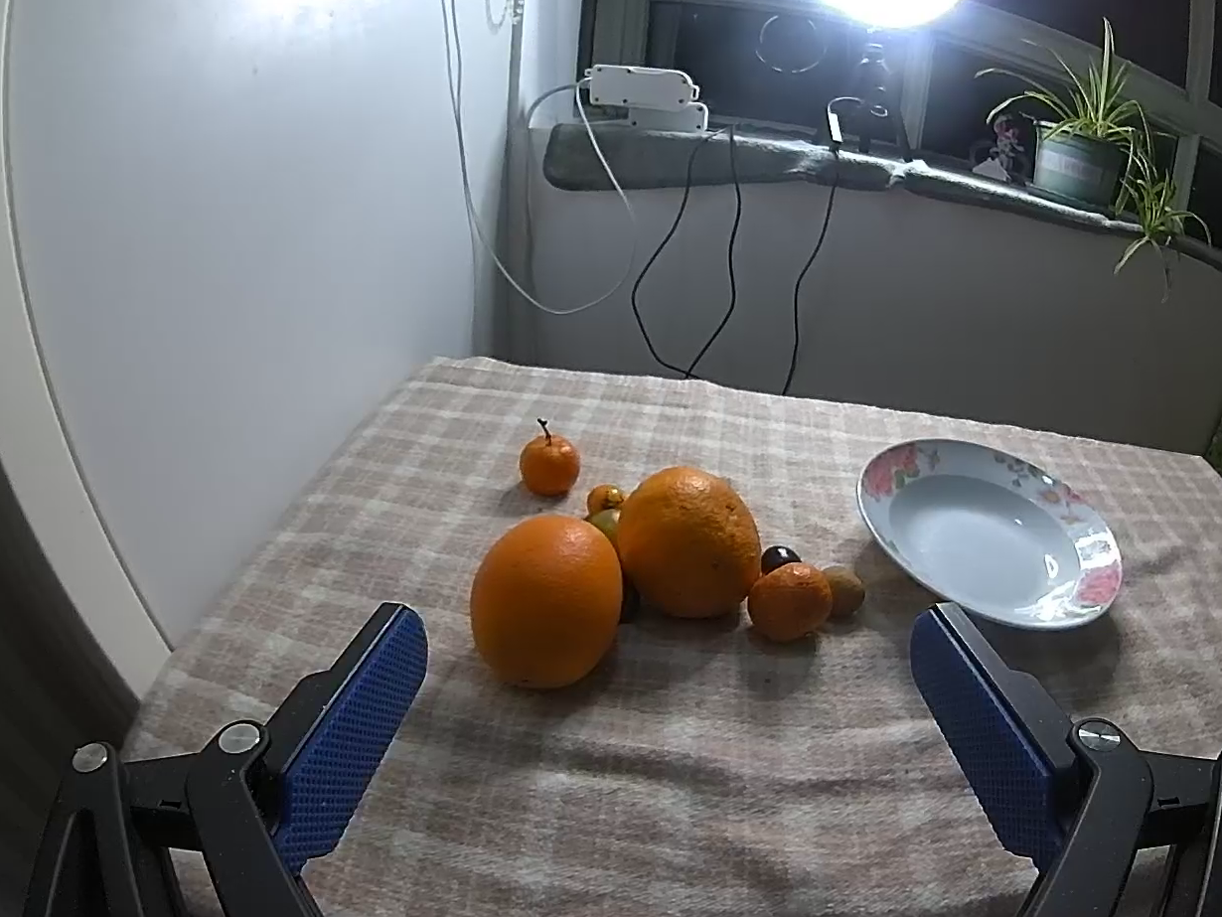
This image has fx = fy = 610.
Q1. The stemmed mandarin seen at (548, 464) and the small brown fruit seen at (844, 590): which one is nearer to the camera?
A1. the small brown fruit

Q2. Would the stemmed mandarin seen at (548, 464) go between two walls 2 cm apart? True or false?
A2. false

